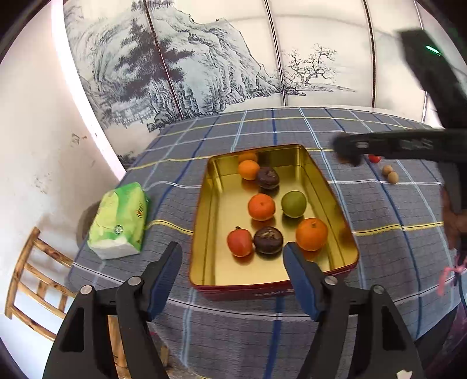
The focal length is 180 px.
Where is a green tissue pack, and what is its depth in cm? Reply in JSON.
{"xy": [117, 228], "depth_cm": 24.3}
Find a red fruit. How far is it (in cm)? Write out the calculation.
Location: (239, 238)
Opposite edges: (239, 226), (239, 256)
Apparent size = 256 - 226 = 30 px
Real size ≈ 3.7 cm
Distance from the camera = focal length × real size / apparent size = 180 × 3.7 / 30 = 22.2 cm
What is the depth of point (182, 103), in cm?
73.4
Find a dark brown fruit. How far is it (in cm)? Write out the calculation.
Location: (268, 240)
Opposite edges: (253, 240), (283, 240)
Apparent size = 283 - 253 = 30 px
Real size ≈ 3.7 cm
Distance from the camera = focal length × real size / apparent size = 180 × 3.7 / 30 = 22.2 cm
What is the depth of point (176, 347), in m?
0.151
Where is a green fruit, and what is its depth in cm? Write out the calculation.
Location: (294, 200)
Opposite edges: (294, 190), (294, 217)
Apparent size = 217 - 190 = 27 px
Real size ≈ 3.7 cm
Distance from the camera = focal length × real size / apparent size = 180 × 3.7 / 27 = 24.7 cm
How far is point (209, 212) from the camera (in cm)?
27.8
